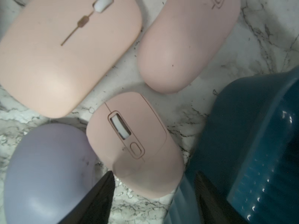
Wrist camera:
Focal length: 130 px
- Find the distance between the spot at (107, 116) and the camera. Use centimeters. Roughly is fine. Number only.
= 10
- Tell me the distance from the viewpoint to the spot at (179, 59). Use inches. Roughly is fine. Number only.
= 4
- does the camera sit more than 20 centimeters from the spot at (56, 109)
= nope
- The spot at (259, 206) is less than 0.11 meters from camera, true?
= nope
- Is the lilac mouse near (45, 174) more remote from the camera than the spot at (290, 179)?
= nope
